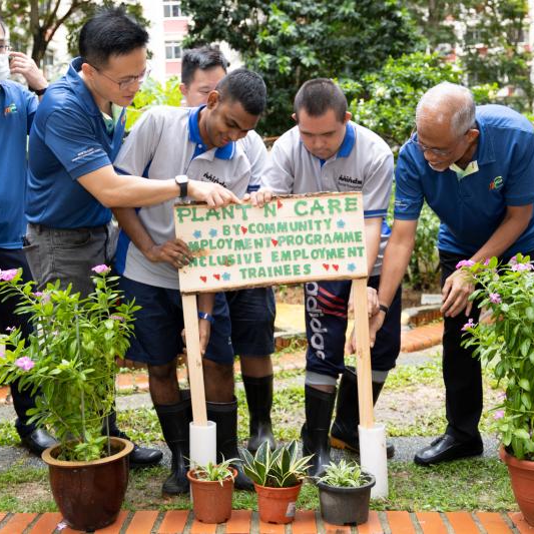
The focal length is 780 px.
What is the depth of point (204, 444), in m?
3.207
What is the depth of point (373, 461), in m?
3.227
